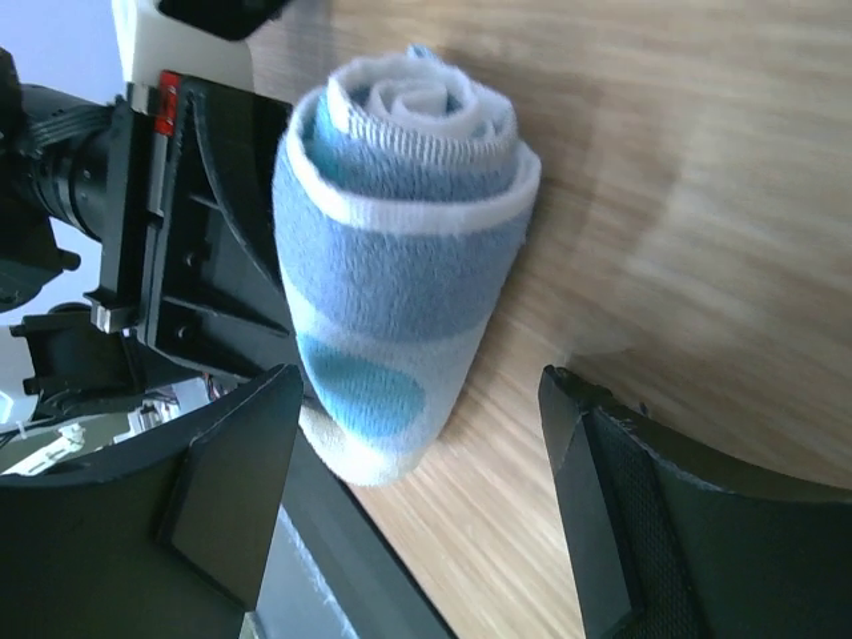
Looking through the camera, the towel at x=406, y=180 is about 11 cm away.
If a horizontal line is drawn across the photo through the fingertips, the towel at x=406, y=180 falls above it.
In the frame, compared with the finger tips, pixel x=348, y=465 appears lower.
